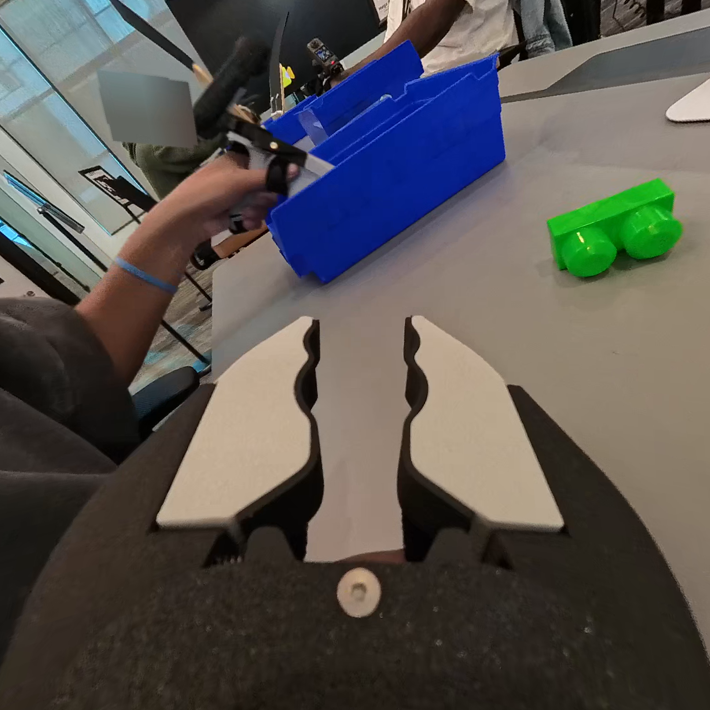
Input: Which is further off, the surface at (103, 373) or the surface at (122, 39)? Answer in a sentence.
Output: Comparing the surface at (103, 373) with the surface at (122, 39), the object at greater depth is the surface at (122, 39).
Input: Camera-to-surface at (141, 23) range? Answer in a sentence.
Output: The surface at (141, 23) is at a depth of 92.0 centimetres.
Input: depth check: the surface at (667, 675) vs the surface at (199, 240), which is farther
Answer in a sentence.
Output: Between the surface at (667, 675) and the surface at (199, 240), the more distant from the lens is the surface at (199, 240).
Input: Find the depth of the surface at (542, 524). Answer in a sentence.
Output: From where the picture was taken, the surface at (542, 524) is about 6.2 centimetres away.
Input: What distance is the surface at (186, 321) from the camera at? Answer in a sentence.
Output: By my estimate, the surface at (186, 321) is 305.9 centimetres from the camera.
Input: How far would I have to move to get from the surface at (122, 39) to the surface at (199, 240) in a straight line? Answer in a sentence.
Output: Between the surface at (122, 39) and the surface at (199, 240), the distance is 514.6 centimetres.
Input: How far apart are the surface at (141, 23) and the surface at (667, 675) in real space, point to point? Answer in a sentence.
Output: A string stretched from the surface at (141, 23) to the surface at (667, 675) would measure 139.6 centimetres.
